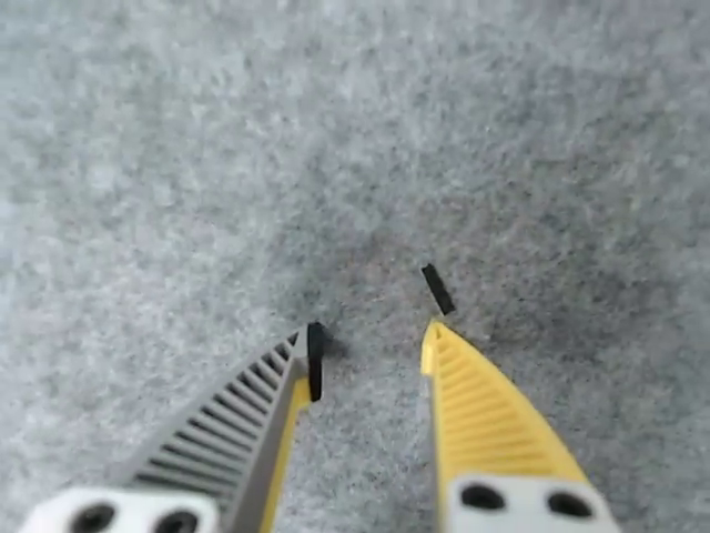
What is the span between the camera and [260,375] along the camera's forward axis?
0.106m

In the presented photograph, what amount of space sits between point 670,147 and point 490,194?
1.46 inches

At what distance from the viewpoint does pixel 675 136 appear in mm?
102

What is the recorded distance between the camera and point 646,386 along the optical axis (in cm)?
12.2

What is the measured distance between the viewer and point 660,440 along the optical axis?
0.419 feet

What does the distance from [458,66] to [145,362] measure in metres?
0.091

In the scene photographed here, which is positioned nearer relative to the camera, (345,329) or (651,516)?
(345,329)

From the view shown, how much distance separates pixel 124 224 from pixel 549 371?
101mm

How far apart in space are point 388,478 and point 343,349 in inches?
1.55

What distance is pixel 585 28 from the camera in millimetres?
94

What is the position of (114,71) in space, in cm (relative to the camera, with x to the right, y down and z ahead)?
(-4.3, -3.5, 9.4)

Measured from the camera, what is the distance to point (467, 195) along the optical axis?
10.4 centimetres

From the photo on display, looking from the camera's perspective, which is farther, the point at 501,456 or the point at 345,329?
the point at 345,329

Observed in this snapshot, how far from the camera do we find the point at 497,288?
11.2 cm

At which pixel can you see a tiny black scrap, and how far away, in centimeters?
(438,289), 11.2 centimeters

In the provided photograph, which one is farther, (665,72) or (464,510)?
(665,72)

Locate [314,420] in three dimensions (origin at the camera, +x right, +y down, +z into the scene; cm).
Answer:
(-0.7, 3.9, 12.3)

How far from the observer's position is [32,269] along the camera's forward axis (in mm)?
105
